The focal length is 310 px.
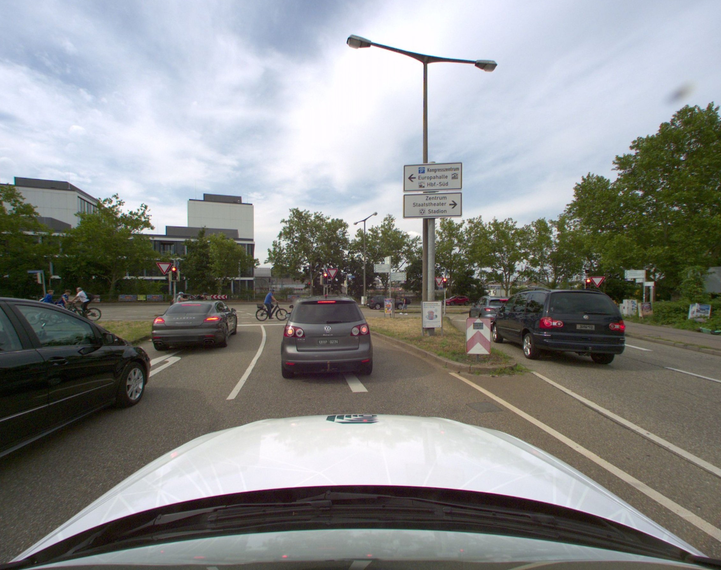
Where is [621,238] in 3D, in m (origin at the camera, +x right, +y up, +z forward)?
(26.31, 4.60, 32.61)

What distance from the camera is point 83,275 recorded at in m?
34.2

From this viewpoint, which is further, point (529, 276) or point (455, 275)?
point (529, 276)

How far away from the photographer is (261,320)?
18.1m

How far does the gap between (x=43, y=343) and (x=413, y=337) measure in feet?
27.8

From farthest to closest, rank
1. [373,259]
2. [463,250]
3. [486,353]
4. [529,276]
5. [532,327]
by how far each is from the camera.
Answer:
[529,276] → [463,250] → [373,259] → [532,327] → [486,353]

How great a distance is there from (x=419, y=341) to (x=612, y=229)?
4376 cm

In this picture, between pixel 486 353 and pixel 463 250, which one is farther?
pixel 463 250

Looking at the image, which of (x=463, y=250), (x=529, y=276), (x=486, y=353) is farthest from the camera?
(x=529, y=276)

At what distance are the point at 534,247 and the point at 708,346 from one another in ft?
168

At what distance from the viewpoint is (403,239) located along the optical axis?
155ft

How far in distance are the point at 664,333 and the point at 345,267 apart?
37115 mm

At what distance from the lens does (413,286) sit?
5243 centimetres

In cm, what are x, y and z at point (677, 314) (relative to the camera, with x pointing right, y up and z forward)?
(1735, -160, 1765)

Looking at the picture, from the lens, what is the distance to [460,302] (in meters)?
47.1

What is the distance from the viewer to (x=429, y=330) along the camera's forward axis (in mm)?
10349

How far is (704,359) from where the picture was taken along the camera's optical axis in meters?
8.58

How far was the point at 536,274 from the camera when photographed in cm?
6462

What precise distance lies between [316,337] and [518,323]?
5701 millimetres

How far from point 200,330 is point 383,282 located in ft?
137

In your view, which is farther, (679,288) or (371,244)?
(371,244)

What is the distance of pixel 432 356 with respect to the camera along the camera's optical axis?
286 inches

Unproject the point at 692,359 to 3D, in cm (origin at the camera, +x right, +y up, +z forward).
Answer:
(870, -193, 842)
